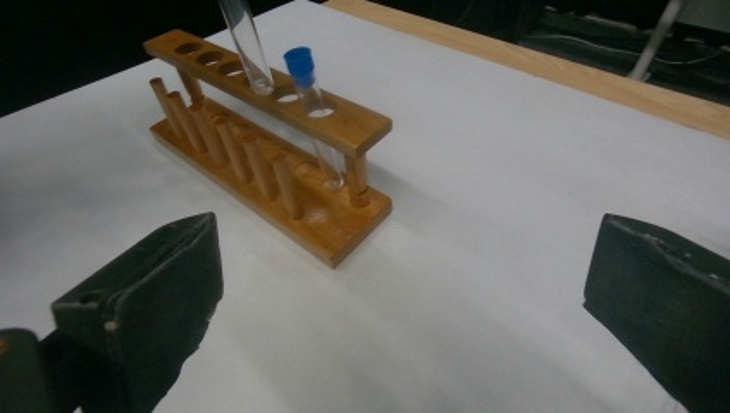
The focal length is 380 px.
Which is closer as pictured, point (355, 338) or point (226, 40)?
point (355, 338)

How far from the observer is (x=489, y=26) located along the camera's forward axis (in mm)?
1511

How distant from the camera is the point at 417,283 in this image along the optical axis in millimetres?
248

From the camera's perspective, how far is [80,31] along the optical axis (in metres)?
0.520

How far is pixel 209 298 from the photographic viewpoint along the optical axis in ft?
0.258

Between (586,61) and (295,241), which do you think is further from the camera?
(586,61)

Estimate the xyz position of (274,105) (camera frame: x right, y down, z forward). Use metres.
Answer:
(-0.058, -0.065, 0.244)

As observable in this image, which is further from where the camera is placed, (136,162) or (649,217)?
(136,162)

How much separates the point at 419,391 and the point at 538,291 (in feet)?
0.330

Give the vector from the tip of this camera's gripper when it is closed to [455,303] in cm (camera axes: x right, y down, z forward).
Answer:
(4.9, 5.5, 12.4)

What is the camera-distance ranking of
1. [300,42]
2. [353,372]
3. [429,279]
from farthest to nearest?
[300,42], [429,279], [353,372]

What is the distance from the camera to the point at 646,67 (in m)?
1.397

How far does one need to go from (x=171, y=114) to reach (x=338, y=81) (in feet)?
0.610

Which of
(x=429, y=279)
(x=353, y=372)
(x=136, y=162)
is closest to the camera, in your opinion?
(x=353, y=372)

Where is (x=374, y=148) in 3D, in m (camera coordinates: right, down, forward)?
(0.009, -0.052, 0.342)

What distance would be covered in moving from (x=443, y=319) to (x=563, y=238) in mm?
111

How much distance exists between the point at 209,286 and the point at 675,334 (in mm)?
89

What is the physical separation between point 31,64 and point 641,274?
671 mm

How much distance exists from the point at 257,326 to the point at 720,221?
33.2cm

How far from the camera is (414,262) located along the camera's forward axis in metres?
0.259

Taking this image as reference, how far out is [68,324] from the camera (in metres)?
0.055

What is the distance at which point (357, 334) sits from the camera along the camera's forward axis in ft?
0.741

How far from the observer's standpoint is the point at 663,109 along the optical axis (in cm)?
39.4

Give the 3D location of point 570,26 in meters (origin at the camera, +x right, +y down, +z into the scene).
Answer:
(1.005, -0.876, 1.810)

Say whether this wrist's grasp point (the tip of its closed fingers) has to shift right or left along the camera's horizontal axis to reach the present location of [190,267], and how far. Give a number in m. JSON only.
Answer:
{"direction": "left", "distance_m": 0.042}

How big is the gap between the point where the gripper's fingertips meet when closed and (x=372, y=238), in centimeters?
16.3

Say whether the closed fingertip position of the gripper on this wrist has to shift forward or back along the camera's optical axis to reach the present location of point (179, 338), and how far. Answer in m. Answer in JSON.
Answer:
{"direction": "back", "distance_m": 0.043}
